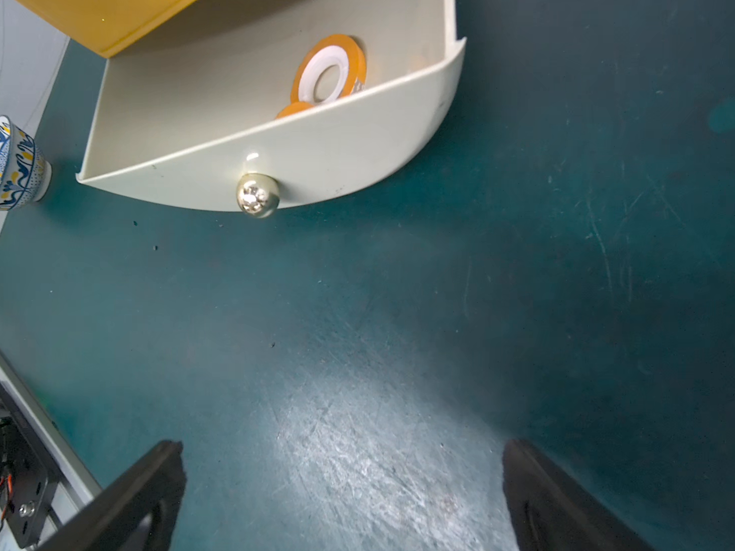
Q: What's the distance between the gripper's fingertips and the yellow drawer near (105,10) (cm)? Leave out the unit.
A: 24.3
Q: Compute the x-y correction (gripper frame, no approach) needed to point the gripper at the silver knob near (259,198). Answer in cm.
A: left by 4.2, then up by 4.2
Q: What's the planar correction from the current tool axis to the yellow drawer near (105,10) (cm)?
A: left by 13.0, then up by 12.6
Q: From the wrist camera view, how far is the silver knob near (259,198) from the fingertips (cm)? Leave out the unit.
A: 12.7
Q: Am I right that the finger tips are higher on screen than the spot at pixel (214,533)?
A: yes
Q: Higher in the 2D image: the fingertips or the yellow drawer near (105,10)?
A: the yellow drawer near (105,10)
